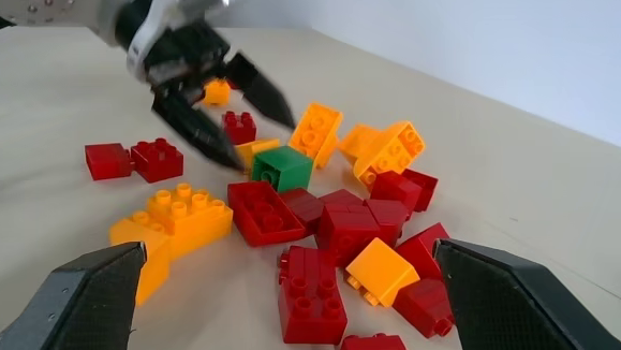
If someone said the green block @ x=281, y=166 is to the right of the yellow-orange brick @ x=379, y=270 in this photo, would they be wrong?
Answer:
yes
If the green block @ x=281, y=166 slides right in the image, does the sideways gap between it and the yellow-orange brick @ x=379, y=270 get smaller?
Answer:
yes
